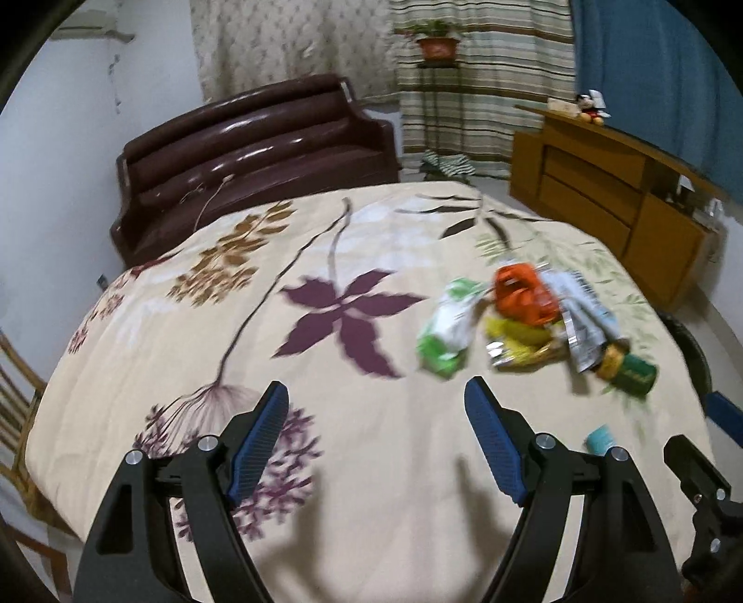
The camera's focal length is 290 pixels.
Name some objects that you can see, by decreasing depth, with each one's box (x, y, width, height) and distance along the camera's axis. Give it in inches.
1. brown leather sofa: [111, 74, 288, 193], 68.5 in
2. orange plastic package: [495, 263, 65, 64], 7.6 in
3. yellow snack package: [485, 317, 81, 51], 7.3 in
4. green white snack package: [417, 278, 71, 100], 7.2 in

